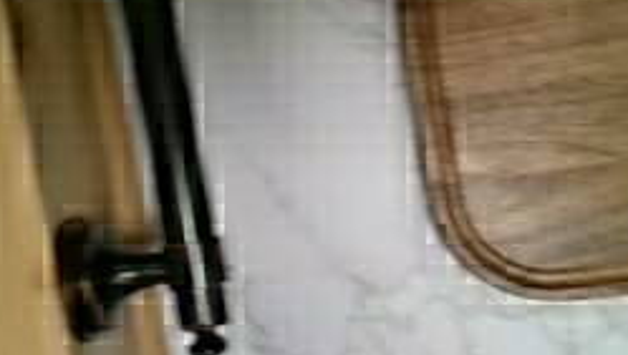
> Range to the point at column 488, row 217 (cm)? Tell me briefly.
Close to 38.1 cm.
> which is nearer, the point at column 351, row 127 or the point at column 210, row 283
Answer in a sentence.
It's the point at column 210, row 283.
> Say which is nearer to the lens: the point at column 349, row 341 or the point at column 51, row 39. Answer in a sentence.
The point at column 51, row 39 is nearer the lens.
